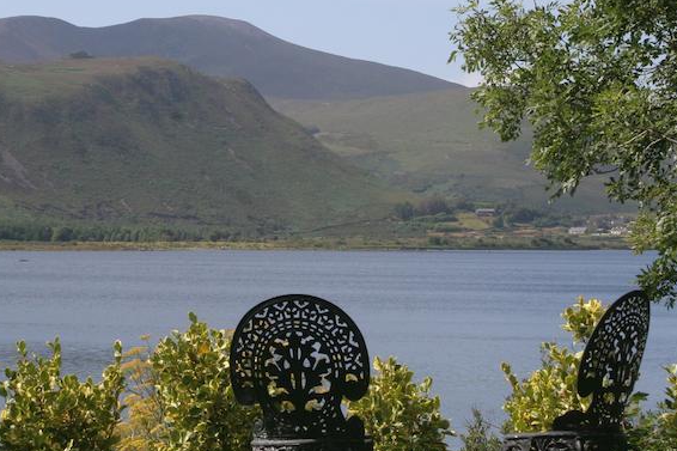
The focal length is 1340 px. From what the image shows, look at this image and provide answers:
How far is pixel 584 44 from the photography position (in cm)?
1513

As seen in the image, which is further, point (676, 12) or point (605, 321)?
point (676, 12)

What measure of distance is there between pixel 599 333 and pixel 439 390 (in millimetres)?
28071

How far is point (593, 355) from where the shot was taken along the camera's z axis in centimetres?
937

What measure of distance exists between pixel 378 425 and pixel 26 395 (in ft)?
11.0

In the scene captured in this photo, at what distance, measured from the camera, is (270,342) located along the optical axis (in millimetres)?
9053

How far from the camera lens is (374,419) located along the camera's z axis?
12.8 m

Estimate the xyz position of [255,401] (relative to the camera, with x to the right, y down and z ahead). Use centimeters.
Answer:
(-56, 118, 901)

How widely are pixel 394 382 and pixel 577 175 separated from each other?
3.28 meters

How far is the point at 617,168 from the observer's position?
14.0m

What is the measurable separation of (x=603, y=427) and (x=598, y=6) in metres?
7.12

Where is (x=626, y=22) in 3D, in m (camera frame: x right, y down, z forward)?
(3.13, -2.22, 14.75)

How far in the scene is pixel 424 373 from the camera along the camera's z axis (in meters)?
41.8

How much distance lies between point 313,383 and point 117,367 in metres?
3.82

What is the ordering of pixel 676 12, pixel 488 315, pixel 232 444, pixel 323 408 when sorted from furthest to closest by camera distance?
pixel 488 315 > pixel 676 12 > pixel 232 444 > pixel 323 408

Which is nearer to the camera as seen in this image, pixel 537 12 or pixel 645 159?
pixel 645 159

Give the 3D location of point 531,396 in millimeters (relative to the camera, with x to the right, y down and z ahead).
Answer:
(1891, 1676, 13237)

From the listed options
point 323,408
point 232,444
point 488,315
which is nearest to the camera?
point 323,408

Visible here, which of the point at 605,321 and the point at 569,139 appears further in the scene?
the point at 569,139

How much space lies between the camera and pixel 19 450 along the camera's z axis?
11524 millimetres

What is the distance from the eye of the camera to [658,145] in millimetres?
13332

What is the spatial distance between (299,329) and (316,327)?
4.5 inches

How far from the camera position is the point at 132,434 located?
14513mm
